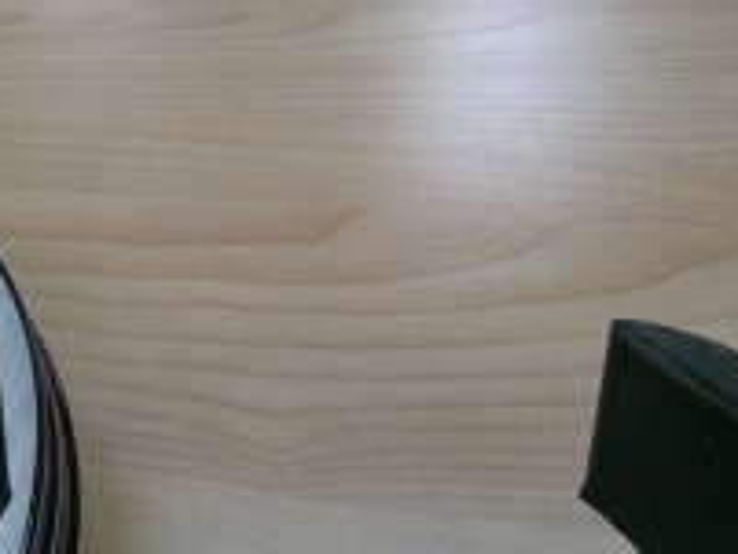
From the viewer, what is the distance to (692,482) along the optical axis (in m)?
0.085

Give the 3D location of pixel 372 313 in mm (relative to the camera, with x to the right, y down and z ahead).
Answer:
(0, 9, 194)

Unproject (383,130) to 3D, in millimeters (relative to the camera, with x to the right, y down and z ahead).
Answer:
(3, -43, 240)

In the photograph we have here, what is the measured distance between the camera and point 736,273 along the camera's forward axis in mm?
205

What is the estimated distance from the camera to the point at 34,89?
0.253 meters

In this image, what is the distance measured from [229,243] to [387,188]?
4.6 centimetres

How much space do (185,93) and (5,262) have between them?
0.083m

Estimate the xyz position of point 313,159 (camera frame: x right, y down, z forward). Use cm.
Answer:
(-1.6, -3.3, 23.1)

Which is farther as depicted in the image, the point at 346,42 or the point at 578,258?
the point at 346,42

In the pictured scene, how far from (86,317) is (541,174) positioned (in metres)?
0.127

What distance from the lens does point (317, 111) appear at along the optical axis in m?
0.245

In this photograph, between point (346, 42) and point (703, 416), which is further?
point (346, 42)

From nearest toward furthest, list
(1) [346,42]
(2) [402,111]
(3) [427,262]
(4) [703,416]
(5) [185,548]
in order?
(4) [703,416]
(5) [185,548]
(3) [427,262]
(2) [402,111]
(1) [346,42]

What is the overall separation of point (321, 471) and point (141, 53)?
169 millimetres

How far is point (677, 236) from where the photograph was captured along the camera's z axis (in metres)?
0.213

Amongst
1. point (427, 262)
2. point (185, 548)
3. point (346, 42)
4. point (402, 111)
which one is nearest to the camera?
point (185, 548)

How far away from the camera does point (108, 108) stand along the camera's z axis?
24.7 centimetres

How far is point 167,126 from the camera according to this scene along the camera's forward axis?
0.240 metres

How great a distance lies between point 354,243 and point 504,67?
0.088 meters

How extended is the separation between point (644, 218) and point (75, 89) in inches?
6.87

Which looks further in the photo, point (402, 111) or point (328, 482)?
point (402, 111)

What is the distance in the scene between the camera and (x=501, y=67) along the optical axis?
0.853 feet

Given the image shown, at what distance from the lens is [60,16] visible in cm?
28.3
